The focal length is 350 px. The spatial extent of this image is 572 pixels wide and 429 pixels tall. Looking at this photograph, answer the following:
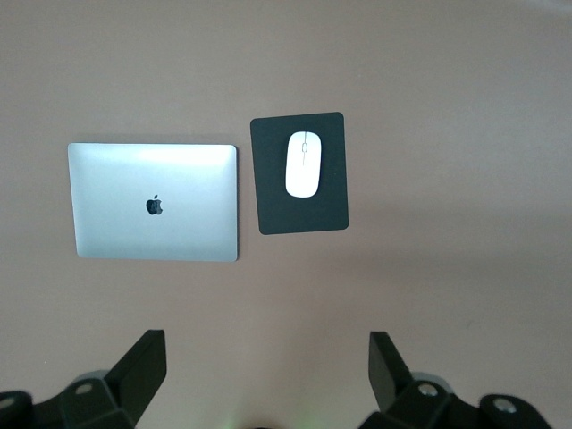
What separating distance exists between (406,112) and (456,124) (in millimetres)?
91

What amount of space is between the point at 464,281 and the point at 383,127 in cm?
32.7

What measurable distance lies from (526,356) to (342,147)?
545mm

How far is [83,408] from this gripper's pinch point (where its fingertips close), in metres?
0.084

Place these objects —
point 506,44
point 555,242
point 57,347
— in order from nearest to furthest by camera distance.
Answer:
point 506,44 < point 555,242 < point 57,347

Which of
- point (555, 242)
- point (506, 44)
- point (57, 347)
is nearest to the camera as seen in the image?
point (506, 44)

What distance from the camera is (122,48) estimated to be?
591mm

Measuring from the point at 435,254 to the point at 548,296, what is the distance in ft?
0.766

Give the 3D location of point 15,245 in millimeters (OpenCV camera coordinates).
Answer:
(-520, 51, 653)

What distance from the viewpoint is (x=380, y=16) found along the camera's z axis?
22.65 inches

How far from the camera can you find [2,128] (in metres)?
0.617

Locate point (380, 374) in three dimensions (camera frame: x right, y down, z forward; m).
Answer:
(0.035, 0.060, 0.133)

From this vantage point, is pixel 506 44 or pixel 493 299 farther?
pixel 493 299

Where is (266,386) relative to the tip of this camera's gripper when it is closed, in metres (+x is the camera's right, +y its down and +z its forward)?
(-0.034, 0.275, 0.528)

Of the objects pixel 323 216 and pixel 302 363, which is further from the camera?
pixel 302 363

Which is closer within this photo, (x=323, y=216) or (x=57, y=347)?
(x=323, y=216)

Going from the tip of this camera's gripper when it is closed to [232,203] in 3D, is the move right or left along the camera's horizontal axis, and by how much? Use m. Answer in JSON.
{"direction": "left", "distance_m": 0.090}

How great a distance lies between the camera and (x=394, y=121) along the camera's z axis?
603mm

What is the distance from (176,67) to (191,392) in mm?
623

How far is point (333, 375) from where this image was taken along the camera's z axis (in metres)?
0.686

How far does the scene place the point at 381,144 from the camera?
61.0 cm

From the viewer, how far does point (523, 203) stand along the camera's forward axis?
622 mm

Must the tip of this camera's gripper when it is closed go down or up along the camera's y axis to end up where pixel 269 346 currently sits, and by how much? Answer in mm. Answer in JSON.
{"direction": "down", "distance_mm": 189}

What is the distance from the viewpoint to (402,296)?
656 millimetres

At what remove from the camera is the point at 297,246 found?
64.3cm

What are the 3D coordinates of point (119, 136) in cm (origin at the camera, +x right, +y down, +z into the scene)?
(-30.3, -14.7, 61.5)

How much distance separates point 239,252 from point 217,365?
0.239 m
